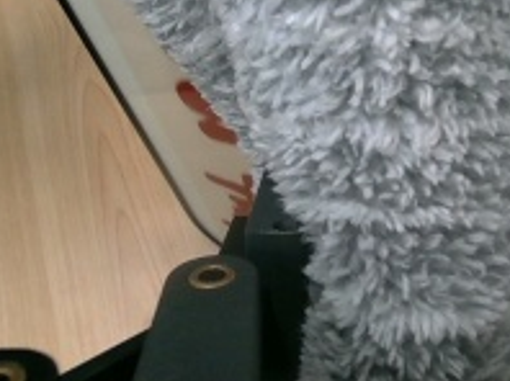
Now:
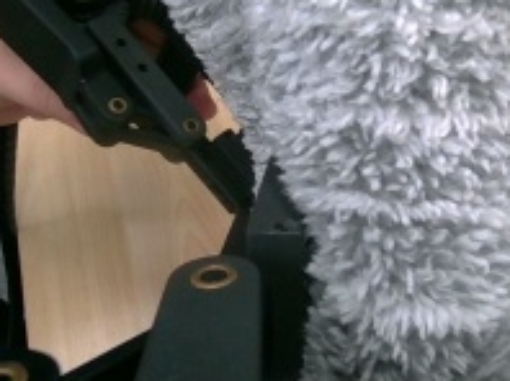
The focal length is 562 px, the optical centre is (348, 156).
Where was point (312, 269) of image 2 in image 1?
moved
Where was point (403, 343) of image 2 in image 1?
moved
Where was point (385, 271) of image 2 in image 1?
moved
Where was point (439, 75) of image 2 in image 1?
moved
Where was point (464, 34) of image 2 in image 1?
moved
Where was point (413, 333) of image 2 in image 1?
moved
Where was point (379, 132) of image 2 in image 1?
moved
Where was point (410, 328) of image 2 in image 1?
moved
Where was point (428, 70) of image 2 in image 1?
moved
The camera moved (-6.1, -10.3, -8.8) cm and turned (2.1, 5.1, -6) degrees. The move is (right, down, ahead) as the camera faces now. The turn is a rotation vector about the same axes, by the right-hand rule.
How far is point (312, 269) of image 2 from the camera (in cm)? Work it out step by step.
In image 1: it moved, so can't triangulate
Depth by eye ~ 7.6 cm
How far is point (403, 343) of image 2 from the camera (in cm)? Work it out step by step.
In image 1: it moved, so can't triangulate
Depth by eye ~ 7.2 cm
